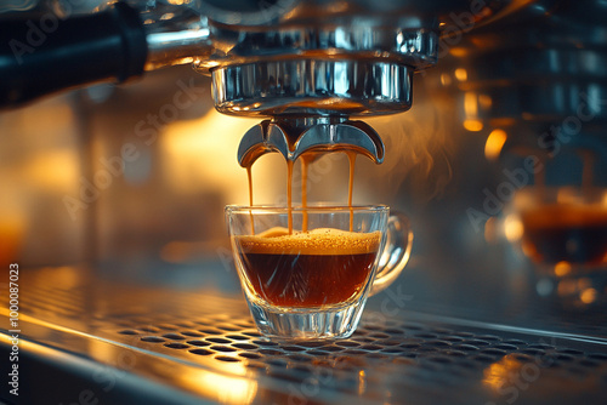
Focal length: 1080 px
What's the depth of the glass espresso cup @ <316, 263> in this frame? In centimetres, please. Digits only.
37.0

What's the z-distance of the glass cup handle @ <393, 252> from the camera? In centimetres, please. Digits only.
40.5

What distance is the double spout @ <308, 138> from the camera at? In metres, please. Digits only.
0.347

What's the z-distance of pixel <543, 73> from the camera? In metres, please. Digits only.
0.377

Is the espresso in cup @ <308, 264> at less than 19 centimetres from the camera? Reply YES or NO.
NO

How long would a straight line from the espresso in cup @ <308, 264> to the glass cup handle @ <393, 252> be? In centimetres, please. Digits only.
4.8

